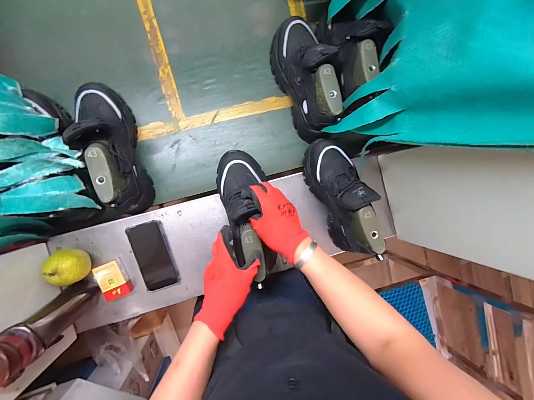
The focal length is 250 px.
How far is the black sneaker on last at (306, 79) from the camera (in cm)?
60.3
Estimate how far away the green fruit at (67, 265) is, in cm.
54.7
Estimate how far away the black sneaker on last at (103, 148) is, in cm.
55.2
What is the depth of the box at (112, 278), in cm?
58.7
